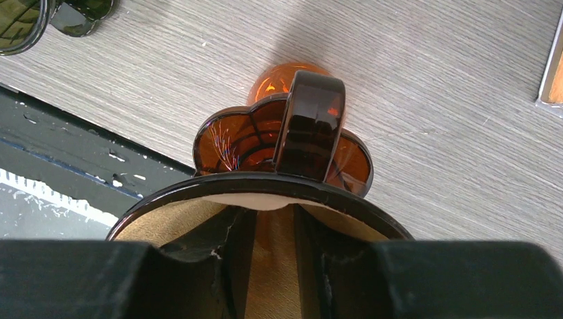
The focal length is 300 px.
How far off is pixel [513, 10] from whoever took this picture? 22.1 cm
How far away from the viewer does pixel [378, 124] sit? 27.6 cm
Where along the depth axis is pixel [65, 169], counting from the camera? 34.3 cm
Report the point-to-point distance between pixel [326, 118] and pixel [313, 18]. 17.9 cm
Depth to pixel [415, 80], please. 25.3 cm
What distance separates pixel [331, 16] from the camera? 23.8 cm
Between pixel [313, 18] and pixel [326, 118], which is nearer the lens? pixel [326, 118]
